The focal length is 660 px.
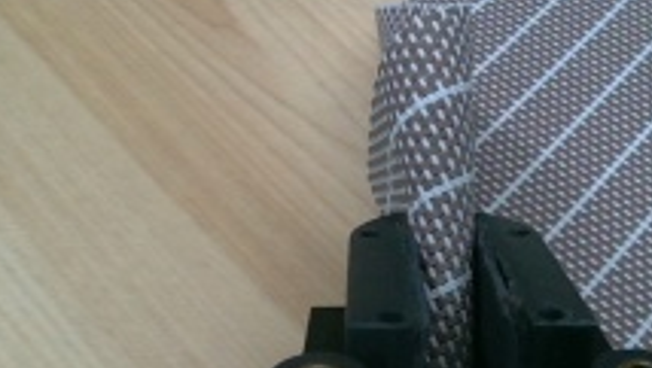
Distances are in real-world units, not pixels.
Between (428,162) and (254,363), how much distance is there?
0.198ft

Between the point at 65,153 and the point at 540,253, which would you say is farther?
the point at 65,153

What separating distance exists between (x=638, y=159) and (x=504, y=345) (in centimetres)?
8.7

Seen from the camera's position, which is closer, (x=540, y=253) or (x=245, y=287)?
(x=540, y=253)

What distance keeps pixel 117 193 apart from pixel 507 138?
88mm

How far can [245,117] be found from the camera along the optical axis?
15.7 cm

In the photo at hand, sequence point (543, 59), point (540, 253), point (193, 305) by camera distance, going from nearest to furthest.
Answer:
1. point (540, 253)
2. point (193, 305)
3. point (543, 59)

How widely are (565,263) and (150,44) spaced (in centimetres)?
11.1

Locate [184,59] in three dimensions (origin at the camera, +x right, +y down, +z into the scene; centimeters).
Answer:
(-3.4, -3.0, 16.6)

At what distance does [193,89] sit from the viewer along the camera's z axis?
0.161 m

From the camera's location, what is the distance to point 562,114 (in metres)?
0.150

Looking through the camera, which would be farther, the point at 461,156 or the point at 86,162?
the point at 86,162

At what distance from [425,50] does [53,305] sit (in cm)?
9.4

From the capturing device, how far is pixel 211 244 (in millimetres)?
143

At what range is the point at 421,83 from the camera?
3.76 inches

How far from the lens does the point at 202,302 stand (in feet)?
0.450

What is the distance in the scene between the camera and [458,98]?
96 millimetres

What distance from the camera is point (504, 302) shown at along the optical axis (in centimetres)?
7.7

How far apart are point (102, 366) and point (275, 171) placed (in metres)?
0.054

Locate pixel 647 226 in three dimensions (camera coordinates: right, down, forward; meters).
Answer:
(0.069, 0.009, 0.136)

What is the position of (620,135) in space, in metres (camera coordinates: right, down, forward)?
(0.067, -0.011, 0.147)

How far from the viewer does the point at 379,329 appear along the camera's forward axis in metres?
0.070

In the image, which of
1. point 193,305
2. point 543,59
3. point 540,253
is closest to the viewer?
point 540,253
